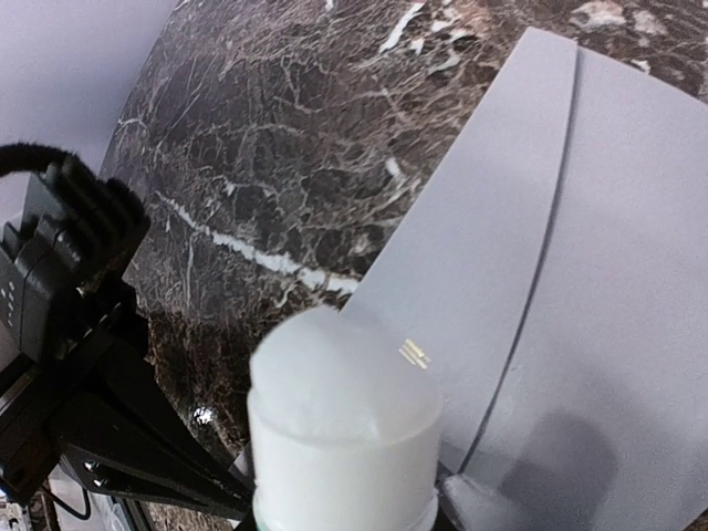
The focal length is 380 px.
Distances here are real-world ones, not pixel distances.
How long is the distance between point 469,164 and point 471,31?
0.162 ft

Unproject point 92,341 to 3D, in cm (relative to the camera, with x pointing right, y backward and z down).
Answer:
(-9.3, -11.7, 2.8)

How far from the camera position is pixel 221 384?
0.156m

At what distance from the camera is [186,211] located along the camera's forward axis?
0.206m

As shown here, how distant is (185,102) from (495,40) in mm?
227

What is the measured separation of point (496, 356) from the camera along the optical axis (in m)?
0.086

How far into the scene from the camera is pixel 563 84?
3.24 inches

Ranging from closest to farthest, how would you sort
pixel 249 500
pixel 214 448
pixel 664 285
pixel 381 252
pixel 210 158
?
pixel 664 285
pixel 249 500
pixel 381 252
pixel 214 448
pixel 210 158

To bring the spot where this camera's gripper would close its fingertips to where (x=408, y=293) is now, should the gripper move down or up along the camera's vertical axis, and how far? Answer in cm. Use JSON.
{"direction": "up", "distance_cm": 4.4}

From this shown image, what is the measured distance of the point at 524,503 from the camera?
72 millimetres

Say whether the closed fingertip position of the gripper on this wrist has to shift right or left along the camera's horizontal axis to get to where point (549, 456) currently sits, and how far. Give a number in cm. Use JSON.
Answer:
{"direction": "right", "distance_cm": 4.8}

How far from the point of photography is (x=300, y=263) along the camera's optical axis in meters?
0.135

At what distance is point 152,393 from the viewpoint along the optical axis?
11.9 centimetres

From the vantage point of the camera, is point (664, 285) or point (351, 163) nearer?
point (664, 285)

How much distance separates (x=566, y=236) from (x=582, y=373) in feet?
0.105

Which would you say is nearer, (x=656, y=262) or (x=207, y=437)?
(x=656, y=262)

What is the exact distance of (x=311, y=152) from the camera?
142 millimetres

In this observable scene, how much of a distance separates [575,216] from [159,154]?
276 mm

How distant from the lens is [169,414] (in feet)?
0.387

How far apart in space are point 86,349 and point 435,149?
13.7 centimetres

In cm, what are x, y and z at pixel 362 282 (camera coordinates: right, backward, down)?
(0.6, -11.6, 0.5)

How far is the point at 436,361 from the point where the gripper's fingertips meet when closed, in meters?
0.036

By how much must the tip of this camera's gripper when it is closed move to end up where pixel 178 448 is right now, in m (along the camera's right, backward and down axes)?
(-0.057, -0.018, 0.011)

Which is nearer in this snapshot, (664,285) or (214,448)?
(664,285)

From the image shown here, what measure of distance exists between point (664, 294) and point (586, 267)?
0.020m

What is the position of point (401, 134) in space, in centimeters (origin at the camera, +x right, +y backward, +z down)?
(1.8, -11.5, -4.2)

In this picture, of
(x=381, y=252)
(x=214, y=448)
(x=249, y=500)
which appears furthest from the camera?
(x=214, y=448)
